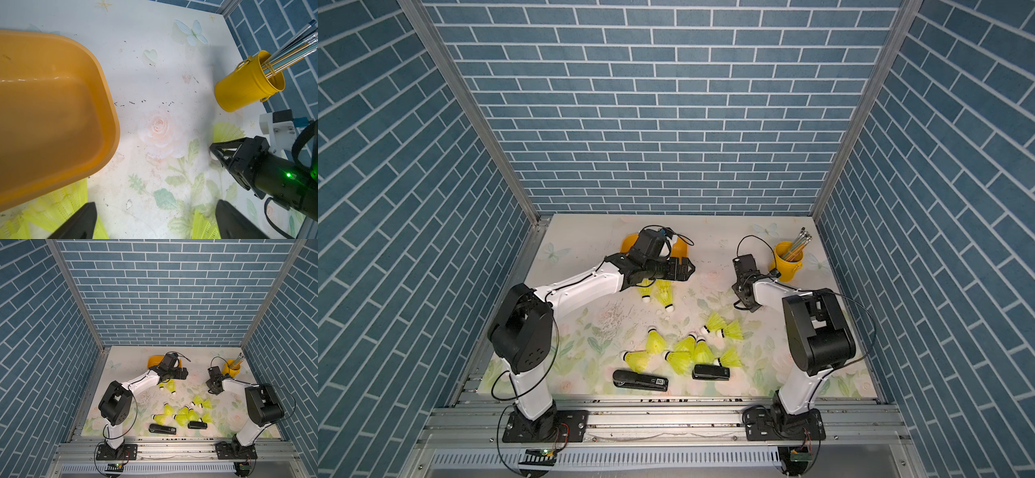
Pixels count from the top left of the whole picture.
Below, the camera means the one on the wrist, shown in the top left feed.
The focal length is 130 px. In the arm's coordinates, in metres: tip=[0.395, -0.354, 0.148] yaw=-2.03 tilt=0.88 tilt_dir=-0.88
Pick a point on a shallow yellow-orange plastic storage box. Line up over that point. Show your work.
Shallow yellow-orange plastic storage box: pixel (116, 128)
Where the gripper would land: (117, 187)
Error right in the image ≈ -0.018 m
Error up in the image ≈ 0.073 m
Image right, in the arm's axes = (cos(yaw), sin(yaw)) = (cos(-2.03), sin(-2.03)) = (-0.443, -0.896)
Image up, in the arm's axes = (-sin(yaw), cos(yaw)) = (0.896, -0.443)
Move = error right × image right + error up × image up = -0.018 × (-0.443, -0.896) + 0.073 × (0.896, -0.443) = (0.073, -0.016) m
New position = tip + move = (0.395, -0.354) + (0.073, -0.016) = (0.468, -0.370) m
Distance to move = √(0.073² + (-0.016)²) = 0.075 m
Lined up before the move (within 0.02 m)? 0.075 ≥ 0.02, so no
